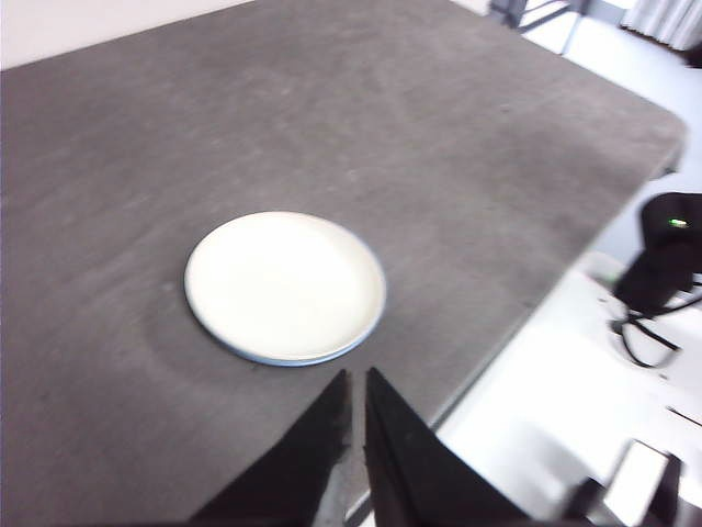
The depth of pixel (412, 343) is 20.8 in.
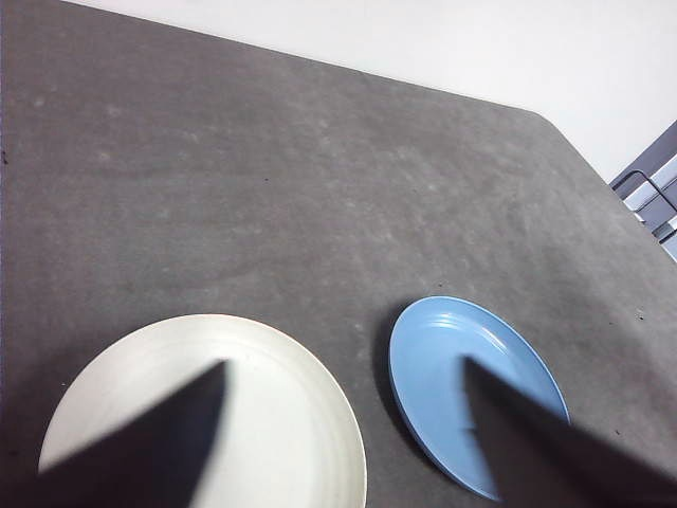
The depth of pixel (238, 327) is 14.6 in.
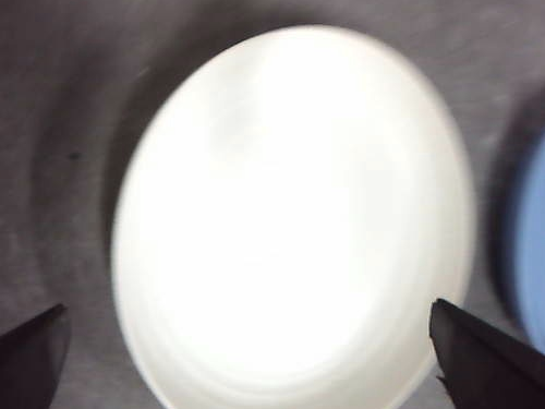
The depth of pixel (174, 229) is 8.8 in.
